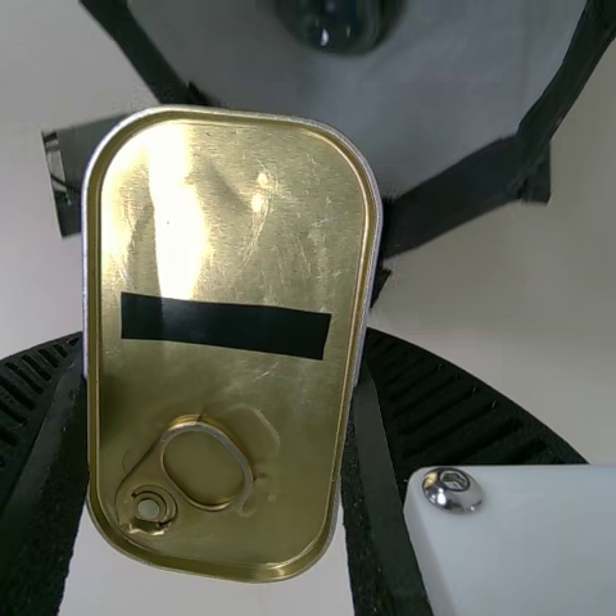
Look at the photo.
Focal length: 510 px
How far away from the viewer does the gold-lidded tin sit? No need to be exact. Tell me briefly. I'd estimate 95 millimeters.
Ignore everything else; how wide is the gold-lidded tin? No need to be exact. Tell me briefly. Approximately 53 millimeters.
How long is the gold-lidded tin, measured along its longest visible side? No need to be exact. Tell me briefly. close to 93 millimeters
